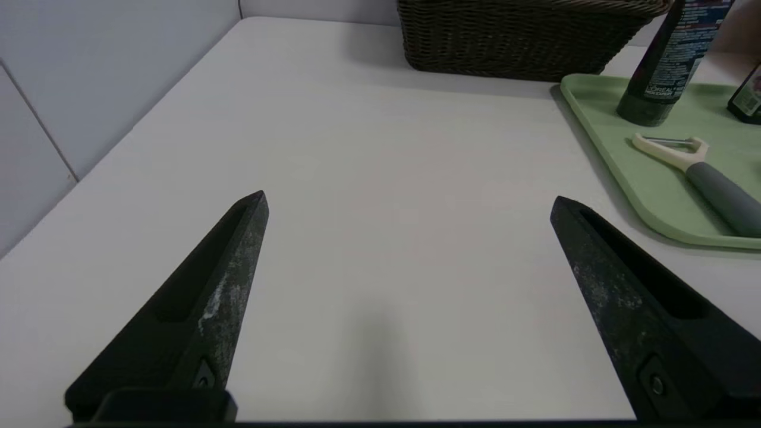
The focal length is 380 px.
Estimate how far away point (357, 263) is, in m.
0.24
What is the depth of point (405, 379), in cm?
19.3
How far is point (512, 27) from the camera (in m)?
0.40
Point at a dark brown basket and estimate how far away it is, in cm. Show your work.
Pixel: (516, 39)
Endpoints: (403, 40), (628, 40)
Size in pixels = 628 - 403 = 225 px
Physical size ~ 24.2 cm
Depth = focal length * physical size / size in pixels = 380 * 24.2 / 225 = 40.9 cm
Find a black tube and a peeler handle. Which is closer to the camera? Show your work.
Black tube: pixel (688, 30), depth ~ 33.4 cm
Peeler handle: pixel (735, 205), depth ~ 27.9 cm
Compare the depths: 27.9 < 33.4
Answer: peeler handle
